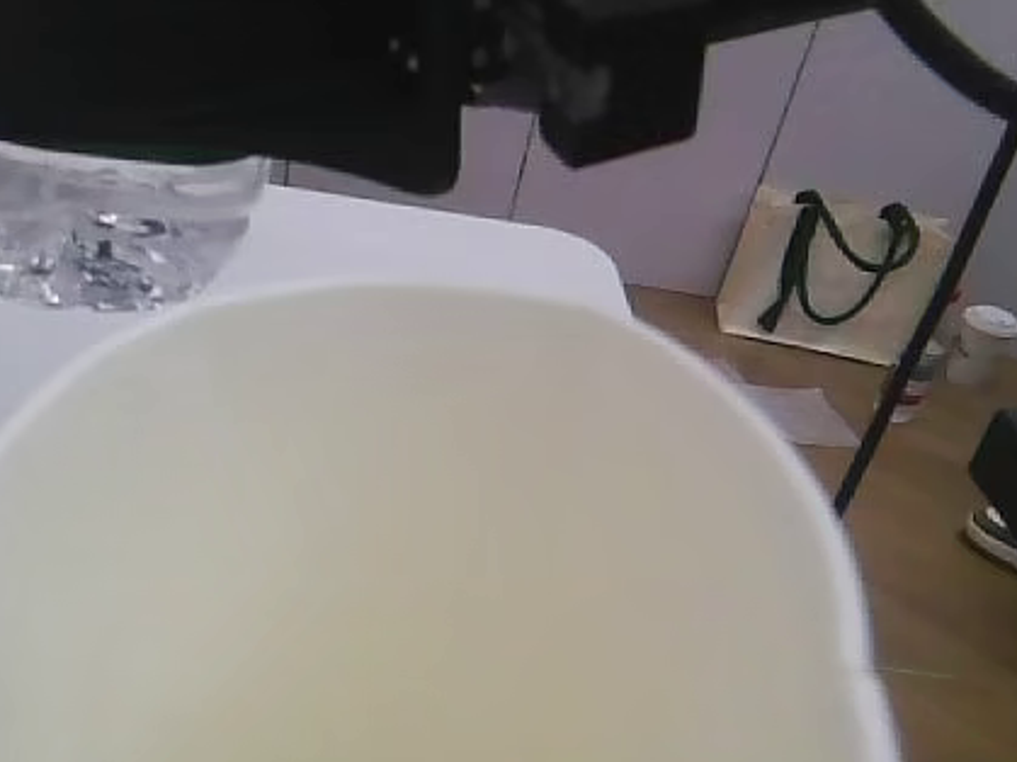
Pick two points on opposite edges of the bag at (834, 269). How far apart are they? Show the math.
Real span ≈ 26.4 cm
Edges: (818, 351), (848, 201)
Span in pixels = sqrt((848 - 818)^2 + (351 - 201)^2) = 153 px
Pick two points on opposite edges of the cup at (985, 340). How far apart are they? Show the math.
Real span ≈ 14.4 cm
Edges: (969, 385), (997, 308)
Span in pixels = sqrt((997 - 969)^2 + (385 - 308)^2) = 82 px
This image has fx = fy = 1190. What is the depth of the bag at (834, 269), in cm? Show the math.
Distance from the camera = focal length * real span / span in pixels = 1190 * 26.4 / 153 = 205.3 cm
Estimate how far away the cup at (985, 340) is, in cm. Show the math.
Distance from the camera = focal length * real span / span in pixels = 1190 * 14.4 / 82 = 209.0 cm
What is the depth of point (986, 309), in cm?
216.3
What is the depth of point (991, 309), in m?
2.170
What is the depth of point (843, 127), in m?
2.044
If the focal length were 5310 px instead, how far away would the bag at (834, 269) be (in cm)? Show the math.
Distance from the camera = focal length * real span / span in pixels = 5310 * 26.4 / 153 = 916.2 cm
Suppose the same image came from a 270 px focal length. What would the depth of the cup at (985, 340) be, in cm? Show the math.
Distance from the camera = focal length * real span / span in pixels = 270 * 14.4 / 82 = 47.4 cm
